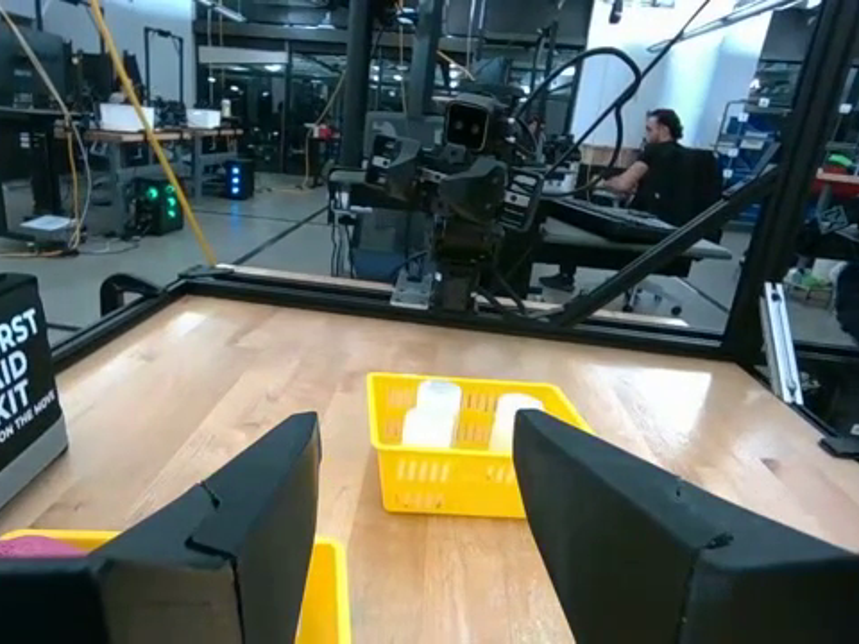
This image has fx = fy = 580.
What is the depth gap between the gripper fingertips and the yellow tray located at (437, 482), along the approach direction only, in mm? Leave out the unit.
220
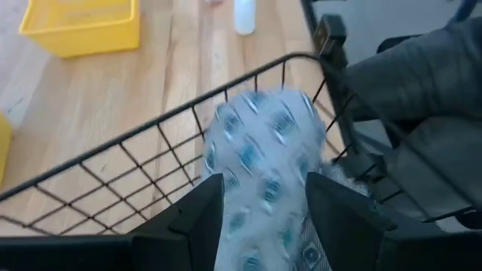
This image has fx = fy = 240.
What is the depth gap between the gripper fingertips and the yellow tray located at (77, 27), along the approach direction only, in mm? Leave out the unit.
259
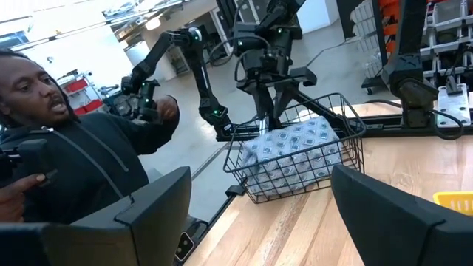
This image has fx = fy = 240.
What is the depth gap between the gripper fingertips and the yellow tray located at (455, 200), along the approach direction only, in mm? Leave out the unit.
180
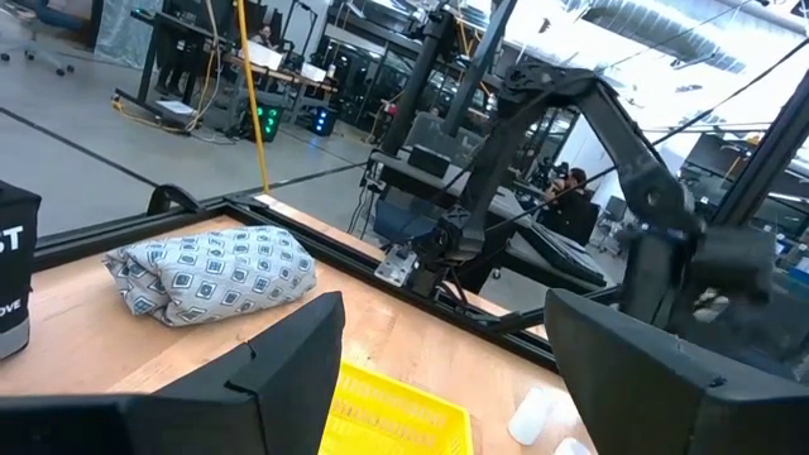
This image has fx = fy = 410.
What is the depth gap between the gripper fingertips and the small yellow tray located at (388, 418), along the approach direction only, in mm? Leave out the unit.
210
